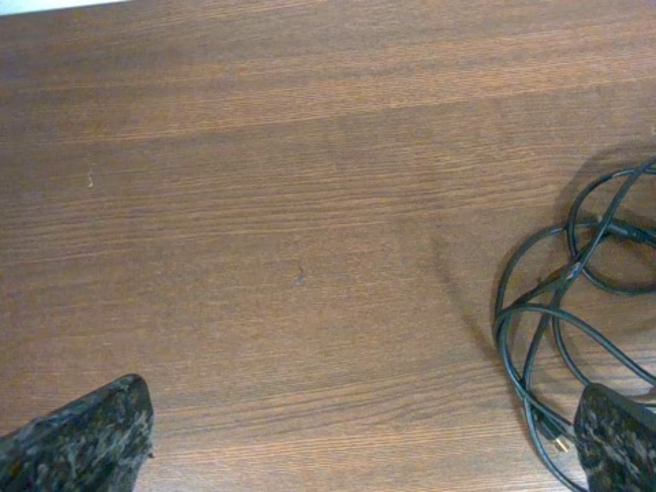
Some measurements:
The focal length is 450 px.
Question: Okay, the point at <357, 409> versus the point at <142, 192>: which one's closer to the camera? Answer in JSON.
Answer: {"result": "point at <357, 409>"}

Question: what is distance of the point at <566, 455> to the camera
Give it in meters. Answer in JSON.
Answer: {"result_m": 0.341}

Question: What depth would a depth sensor at the camera report for the point at <506, 55> (meters)? Answer in JSON.
Answer: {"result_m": 0.399}

Question: Let me know the depth of the point at <325, 457>. Give it in meters. Answer in JSON.
Answer: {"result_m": 0.366}

Question: please estimate depth for the point at <167, 104>
Give it in meters. Answer in JSON.
Answer: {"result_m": 0.435}

Question: Work out how far the point at <63, 315> is from the camera's viewpoint. Give it in meters. Answer in JSON.
Answer: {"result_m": 0.415}

